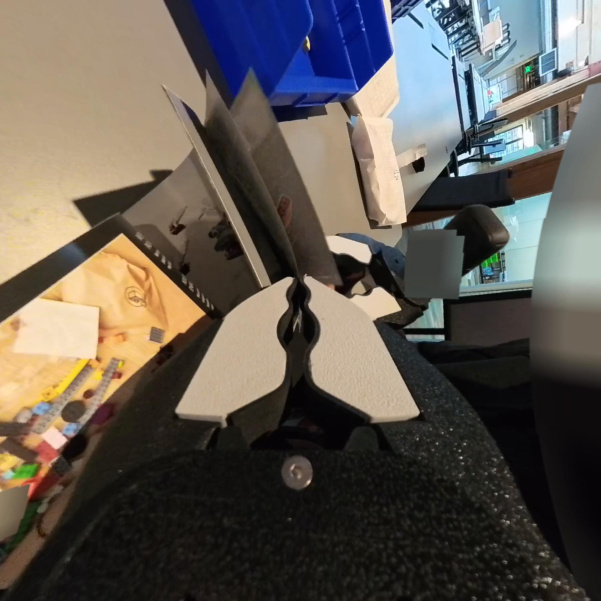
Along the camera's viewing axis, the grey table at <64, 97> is 15 cm out.
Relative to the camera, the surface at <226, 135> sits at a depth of 12 cm.
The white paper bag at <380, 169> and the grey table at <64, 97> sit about 41 cm from each other.
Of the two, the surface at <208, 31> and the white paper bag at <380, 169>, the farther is the white paper bag at <380, 169>.
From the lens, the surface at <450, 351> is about 39 cm away.
